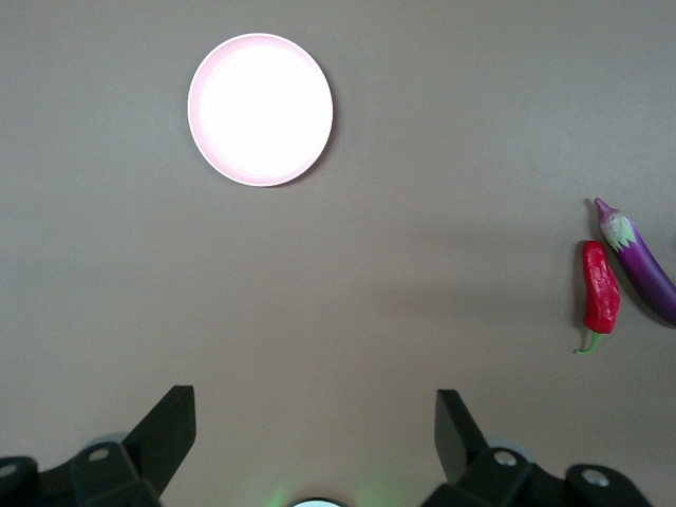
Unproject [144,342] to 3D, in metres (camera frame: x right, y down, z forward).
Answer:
(-0.315, 0.136, 0.651)

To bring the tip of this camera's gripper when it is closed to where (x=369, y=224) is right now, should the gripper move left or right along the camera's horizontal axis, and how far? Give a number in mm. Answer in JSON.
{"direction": "right", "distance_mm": 51}

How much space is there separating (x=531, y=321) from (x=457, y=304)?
0.116m

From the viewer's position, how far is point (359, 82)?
1.839 ft

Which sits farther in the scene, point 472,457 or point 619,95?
point 619,95

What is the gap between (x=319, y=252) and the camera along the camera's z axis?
61.0 cm

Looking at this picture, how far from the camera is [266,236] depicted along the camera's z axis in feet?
1.995

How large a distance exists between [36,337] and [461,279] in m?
0.681

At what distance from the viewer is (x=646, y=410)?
0.639 m

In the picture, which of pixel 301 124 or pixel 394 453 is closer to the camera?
pixel 301 124

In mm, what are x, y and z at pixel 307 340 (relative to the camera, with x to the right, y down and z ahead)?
(-52, 129, 639)

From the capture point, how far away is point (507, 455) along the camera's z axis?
0.342 ft

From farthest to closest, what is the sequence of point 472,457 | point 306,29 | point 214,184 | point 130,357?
point 130,357
point 214,184
point 306,29
point 472,457

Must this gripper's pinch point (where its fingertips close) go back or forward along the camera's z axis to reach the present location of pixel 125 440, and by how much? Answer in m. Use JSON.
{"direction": "back", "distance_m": 0.050}

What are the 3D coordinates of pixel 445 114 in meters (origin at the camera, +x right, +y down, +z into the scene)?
(0.144, -0.198, 0.565)

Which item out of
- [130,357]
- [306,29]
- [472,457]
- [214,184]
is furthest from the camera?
[130,357]

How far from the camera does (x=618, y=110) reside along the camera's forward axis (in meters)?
0.555

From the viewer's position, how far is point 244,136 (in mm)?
573

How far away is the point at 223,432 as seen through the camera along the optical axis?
0.677 metres

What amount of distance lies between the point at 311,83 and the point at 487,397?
54.0cm

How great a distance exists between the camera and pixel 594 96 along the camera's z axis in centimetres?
55.2

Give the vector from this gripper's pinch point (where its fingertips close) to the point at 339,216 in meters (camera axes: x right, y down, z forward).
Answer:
(0.008, -0.123, 0.434)

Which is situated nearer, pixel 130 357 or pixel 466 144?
pixel 466 144

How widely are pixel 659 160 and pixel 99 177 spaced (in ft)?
2.633

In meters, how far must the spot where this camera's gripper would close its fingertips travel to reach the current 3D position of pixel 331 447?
0.569

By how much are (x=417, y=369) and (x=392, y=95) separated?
40.9cm

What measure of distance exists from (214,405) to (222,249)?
0.854ft
